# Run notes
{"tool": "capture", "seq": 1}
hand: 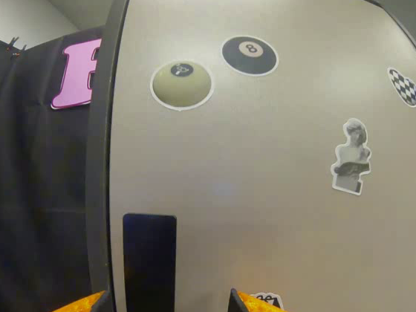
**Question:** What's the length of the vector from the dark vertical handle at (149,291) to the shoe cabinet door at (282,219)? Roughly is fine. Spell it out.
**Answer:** Eleven centimetres

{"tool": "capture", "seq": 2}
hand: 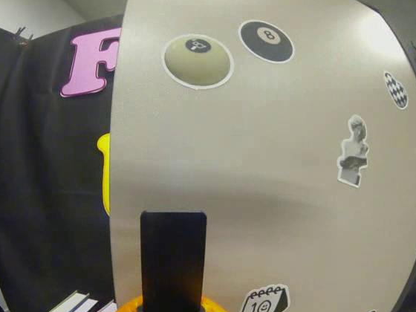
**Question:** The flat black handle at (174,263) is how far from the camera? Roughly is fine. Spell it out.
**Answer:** Eleven centimetres

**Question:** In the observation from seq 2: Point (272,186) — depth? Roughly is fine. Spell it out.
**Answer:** Sixteen centimetres

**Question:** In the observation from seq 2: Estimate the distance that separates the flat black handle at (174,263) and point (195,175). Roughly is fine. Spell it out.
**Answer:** Six centimetres

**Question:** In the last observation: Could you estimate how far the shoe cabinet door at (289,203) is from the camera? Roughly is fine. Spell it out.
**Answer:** Sixteen centimetres

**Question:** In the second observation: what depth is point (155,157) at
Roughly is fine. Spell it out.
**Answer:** Fourteen centimetres

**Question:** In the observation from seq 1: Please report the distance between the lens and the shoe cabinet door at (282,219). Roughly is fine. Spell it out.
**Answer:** Sixteen centimetres

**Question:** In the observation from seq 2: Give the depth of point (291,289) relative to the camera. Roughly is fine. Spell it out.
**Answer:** Sixteen centimetres

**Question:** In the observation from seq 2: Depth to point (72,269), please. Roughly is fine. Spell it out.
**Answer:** Sixty-five centimetres

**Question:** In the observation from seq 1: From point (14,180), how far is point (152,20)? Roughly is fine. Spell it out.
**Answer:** Eighty-one centimetres

